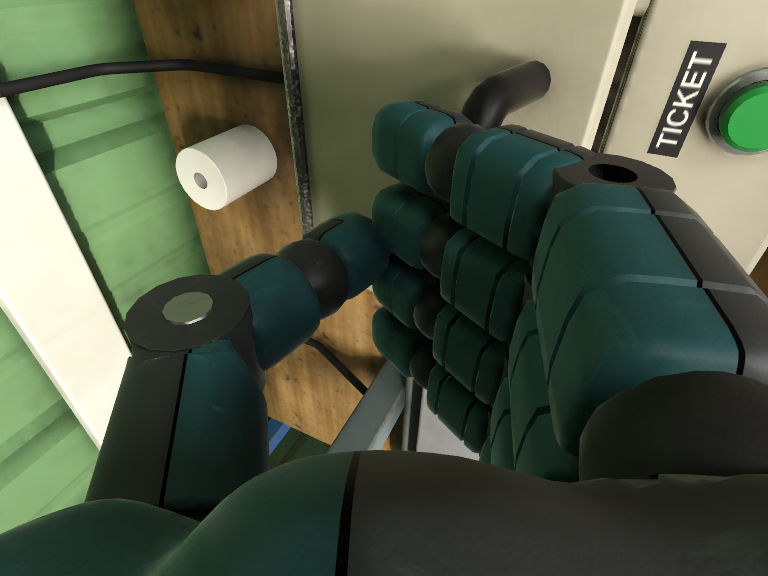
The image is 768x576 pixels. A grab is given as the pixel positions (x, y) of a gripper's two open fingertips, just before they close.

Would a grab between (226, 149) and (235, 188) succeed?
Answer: No

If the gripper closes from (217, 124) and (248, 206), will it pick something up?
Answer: Yes

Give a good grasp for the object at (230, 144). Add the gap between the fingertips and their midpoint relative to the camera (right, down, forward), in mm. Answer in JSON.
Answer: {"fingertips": [[199, 128], [246, 206]], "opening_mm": 82, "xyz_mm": [-155, -116, 425]}

